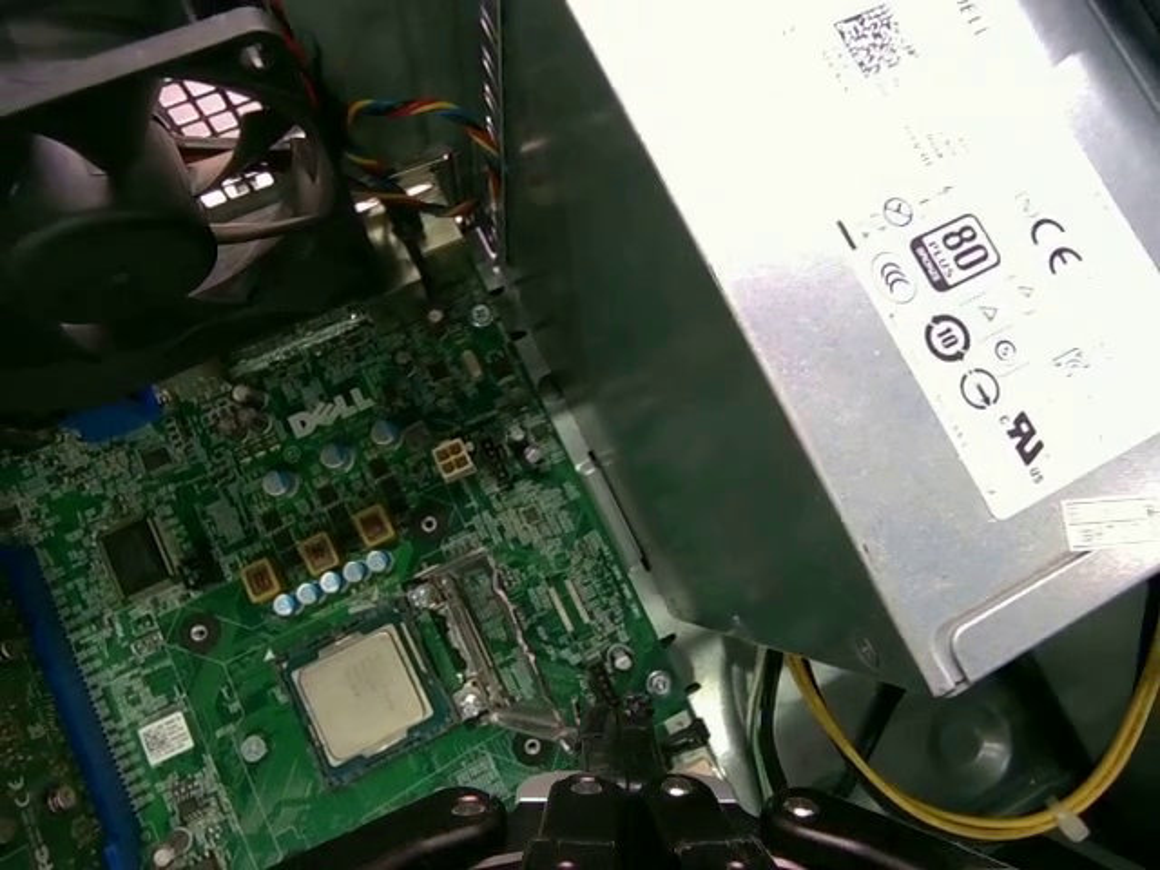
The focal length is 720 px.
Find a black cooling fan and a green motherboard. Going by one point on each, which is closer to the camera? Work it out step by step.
Black cooling fan: at (135, 276), depth ≈ 13.7 cm
Green motherboard: at (339, 589), depth ≈ 21.6 cm
Comparison: 13.7 < 21.6
Closer to the camera: black cooling fan
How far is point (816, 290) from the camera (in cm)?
9.9
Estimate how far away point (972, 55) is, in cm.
10.9
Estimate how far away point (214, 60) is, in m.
0.10
